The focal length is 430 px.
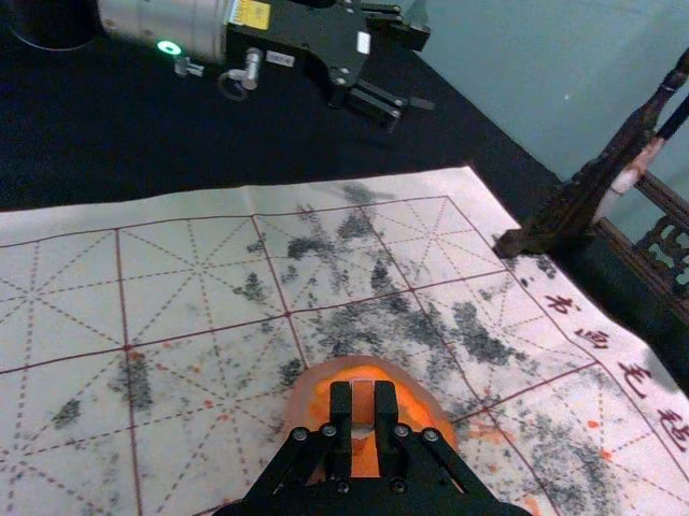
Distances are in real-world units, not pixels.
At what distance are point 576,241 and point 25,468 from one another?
0.415 m

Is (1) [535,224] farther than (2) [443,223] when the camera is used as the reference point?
No

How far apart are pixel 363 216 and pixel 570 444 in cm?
22.4

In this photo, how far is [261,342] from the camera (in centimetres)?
26.6

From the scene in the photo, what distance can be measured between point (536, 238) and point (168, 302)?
0.964 ft

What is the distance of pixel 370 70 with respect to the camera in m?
0.595

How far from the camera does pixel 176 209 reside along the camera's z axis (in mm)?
329

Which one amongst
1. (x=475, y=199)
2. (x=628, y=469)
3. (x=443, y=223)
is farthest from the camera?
(x=475, y=199)

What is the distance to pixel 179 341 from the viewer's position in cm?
25.5

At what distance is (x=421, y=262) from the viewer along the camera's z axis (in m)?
0.344

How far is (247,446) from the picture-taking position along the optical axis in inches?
8.71

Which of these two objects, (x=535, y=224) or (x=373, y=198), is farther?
(x=373, y=198)

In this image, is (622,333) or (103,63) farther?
(103,63)

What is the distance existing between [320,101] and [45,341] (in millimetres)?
377

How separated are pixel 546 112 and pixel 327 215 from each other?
30.8cm

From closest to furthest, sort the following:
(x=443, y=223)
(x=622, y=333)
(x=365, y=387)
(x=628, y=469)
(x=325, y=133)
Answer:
(x=365, y=387)
(x=628, y=469)
(x=622, y=333)
(x=443, y=223)
(x=325, y=133)

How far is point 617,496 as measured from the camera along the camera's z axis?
0.771 ft

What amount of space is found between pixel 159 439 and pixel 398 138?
381 mm

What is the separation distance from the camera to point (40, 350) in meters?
0.234

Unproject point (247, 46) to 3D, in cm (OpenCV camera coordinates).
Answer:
(-6.3, -14.0, 27.9)

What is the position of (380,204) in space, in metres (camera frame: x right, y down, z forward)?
(0.035, -0.049, 0.386)

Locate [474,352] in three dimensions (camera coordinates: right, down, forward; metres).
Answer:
(0.091, 0.065, 0.292)

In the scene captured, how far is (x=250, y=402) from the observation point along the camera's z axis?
23.8 cm
